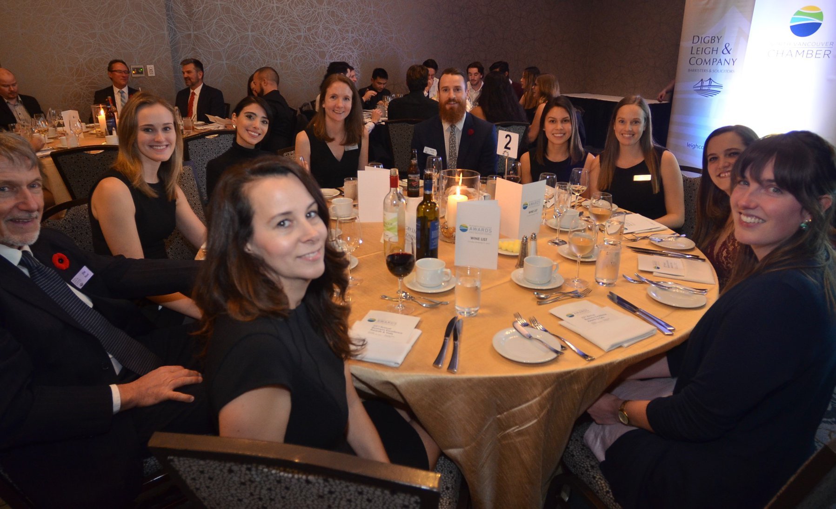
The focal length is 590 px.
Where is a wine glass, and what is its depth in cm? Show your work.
Pixel: (400, 271)
Opposite edges: (400, 244), (401, 313)
Size in the image = √((401 − 400)² + (313 − 244)²) = 69 px
Real size ≈ 15.3 cm
Distance = focal length × real size / size in the image = 590 × 15.3 / 69 = 130.8 cm
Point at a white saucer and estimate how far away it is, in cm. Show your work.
Pixel: (525, 346)
Opposite edges: (492, 342), (562, 348)
Size in the image = √((562 − 492)² + (348 − 342)²) = 70 px
Real size ≈ 13.7 cm
Distance = focal length × real size / size in the image = 590 × 13.7 / 70 = 115.5 cm
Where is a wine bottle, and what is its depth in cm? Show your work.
Pixel: (394, 216)
Opposite edges: (394, 252), (395, 168)
Size in the image = √((395 − 394)² + (252 − 168)²) = 84 px
Real size ≈ 22.5 cm
Distance = focal length × real size / size in the image = 590 × 22.5 / 84 = 158.0 cm
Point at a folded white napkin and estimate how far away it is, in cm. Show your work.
Pixel: (602, 324)
Opposite edges: (548, 310), (651, 335)
Size in the image = √((651 − 548)² + (335 − 310)²) = 106 px
Real size ≈ 22.1 cm
Distance = focal length × real size / size in the image = 590 × 22.1 / 106 = 123.0 cm
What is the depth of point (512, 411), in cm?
112.3
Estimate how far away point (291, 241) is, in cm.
98.5
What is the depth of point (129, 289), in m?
1.435
